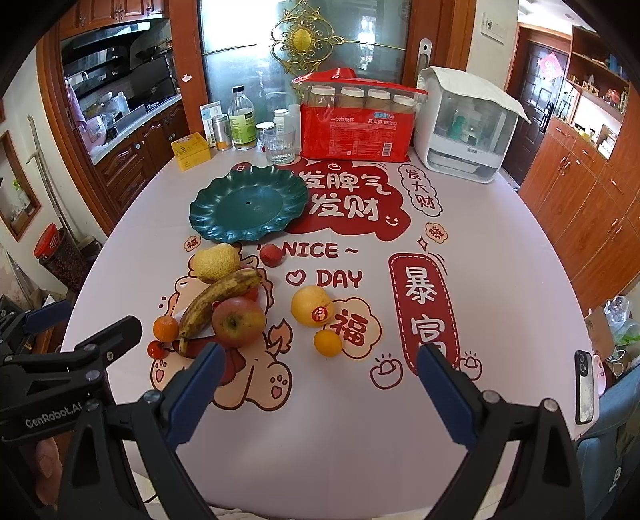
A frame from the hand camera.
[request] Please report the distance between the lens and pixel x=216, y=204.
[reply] approximately 18.4 in
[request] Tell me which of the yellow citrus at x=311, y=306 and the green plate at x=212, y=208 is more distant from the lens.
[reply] the green plate
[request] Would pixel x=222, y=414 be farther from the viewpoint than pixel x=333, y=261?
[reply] no
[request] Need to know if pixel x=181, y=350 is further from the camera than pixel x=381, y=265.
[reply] no
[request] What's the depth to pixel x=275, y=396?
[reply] approximately 10.7 in
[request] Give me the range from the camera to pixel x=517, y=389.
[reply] approximately 10.3 in
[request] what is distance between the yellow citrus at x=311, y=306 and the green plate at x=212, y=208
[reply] approximately 12.6 in
